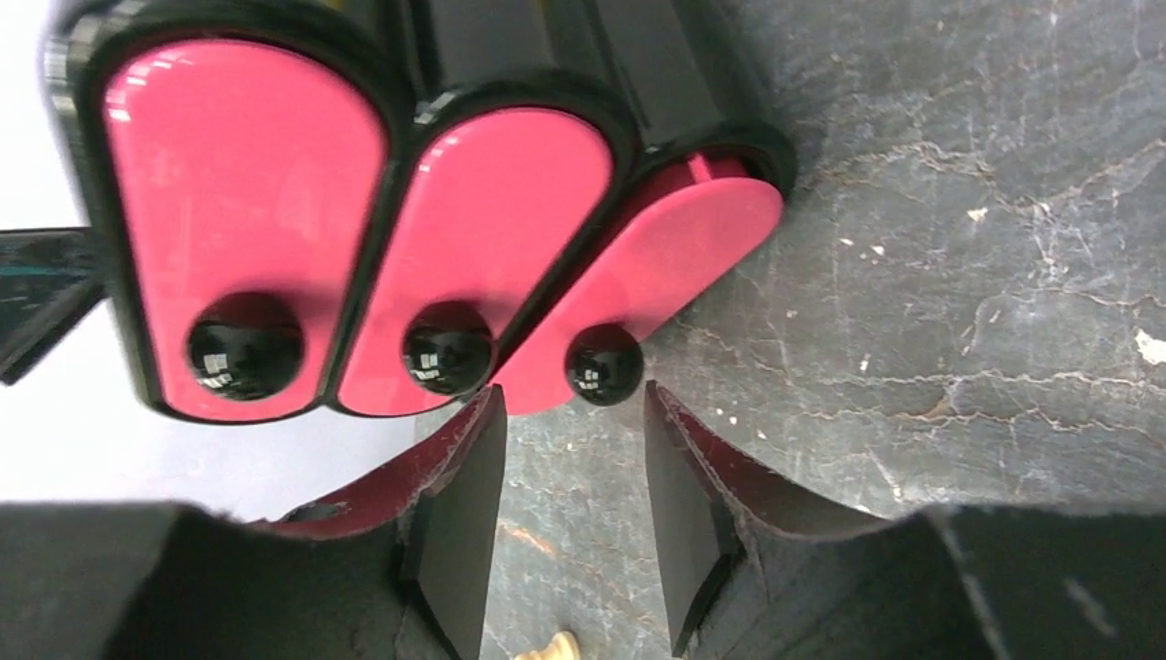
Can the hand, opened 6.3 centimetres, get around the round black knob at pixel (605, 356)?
Yes

